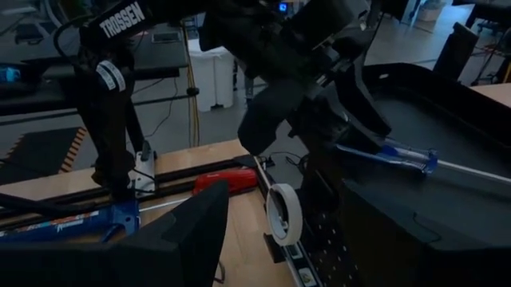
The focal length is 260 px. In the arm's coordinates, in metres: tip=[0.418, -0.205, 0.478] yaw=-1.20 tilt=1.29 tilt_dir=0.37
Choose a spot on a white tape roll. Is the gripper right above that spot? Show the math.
White tape roll: at (283, 211)
Spot straight below the gripper: (272, 286)
Error right in the picture ≈ 0.032 m
Error up in the picture ≈ 0.189 m
Picture right, in the arm's axes = (cos(yaw), sin(yaw)) = (cos(-1.20), sin(-1.20)) = (0.362, -0.932)
Picture up, in the arm's axes = (-sin(yaw), cos(yaw)) = (0.932, 0.362)
Move = error right × picture right + error up × picture up = 0.032 × (0.362, -0.932) + 0.189 × (0.932, 0.362) = (0.188, 0.039) m
Goal = tip + move = (0.418, -0.205) + (0.188, 0.039) = (0.606, -0.166) m
Length of the move = √(0.188² + 0.039²) = 0.192 m
Lined up (within 0.02 m)? 0.192 ≥ 0.02, so no
